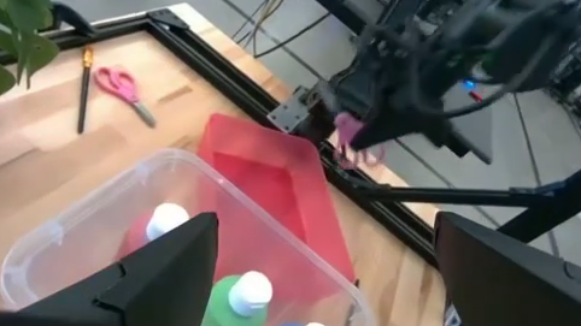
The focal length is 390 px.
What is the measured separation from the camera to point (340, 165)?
2.424 feet

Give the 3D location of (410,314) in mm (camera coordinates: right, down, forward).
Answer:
(186, 236, 605)

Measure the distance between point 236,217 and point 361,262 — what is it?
31.1 centimetres

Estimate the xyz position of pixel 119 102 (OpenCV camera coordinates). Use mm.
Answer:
(-251, -89, 573)

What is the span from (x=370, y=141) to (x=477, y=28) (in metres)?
0.157

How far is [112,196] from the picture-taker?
0.976 ft

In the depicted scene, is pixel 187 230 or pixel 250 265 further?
pixel 250 265

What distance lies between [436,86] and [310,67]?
2645 mm

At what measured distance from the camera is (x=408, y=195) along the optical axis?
67.1 centimetres

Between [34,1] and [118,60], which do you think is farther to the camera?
[118,60]

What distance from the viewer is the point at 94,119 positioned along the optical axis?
0.528 m

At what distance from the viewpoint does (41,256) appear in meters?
0.248

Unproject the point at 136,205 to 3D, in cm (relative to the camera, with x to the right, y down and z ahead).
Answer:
(-13.2, 3.6, 33.5)

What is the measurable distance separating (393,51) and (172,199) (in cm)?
26.8

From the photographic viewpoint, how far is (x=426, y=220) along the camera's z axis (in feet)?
2.558

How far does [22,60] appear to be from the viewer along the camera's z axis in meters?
0.330

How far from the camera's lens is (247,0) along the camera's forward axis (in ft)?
10.610

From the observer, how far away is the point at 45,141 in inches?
18.38

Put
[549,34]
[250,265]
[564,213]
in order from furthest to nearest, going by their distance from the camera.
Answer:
1. [564,213]
2. [250,265]
3. [549,34]

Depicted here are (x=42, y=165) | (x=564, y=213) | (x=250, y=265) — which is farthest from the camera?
(x=564, y=213)

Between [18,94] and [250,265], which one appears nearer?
[250,265]

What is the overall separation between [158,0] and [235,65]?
205.2 centimetres

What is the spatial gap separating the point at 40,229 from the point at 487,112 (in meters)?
1.408
